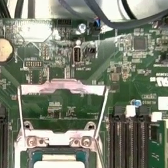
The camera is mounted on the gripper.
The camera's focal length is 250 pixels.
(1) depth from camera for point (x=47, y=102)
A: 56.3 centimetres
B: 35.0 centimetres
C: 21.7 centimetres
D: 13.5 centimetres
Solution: C
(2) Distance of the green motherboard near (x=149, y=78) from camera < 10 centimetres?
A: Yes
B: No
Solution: B
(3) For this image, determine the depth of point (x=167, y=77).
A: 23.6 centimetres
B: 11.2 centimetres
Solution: A
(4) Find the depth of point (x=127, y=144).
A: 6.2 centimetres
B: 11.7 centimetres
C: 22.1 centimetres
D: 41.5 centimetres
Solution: C
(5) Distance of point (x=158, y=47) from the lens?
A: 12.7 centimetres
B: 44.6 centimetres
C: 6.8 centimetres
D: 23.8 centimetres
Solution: D
